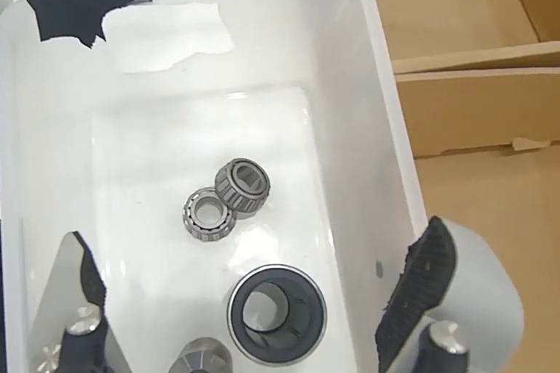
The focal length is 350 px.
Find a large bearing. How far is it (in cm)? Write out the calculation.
Location: (241, 183)
Opposite edges: (224, 166), (262, 204)
Apparent span = sqrt((262 - 224)^2 + (204 - 166)^2) = 54 px
True span: about 3.5 cm
Distance from the camera = focal length * true span / apparent span = 350 * 3.5 / 54 = 22.7 cm
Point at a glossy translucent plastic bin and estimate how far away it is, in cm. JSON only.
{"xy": [270, 69], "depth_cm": 24.9}
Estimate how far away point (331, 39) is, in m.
0.215
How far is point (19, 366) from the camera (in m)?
0.140
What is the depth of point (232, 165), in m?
0.231
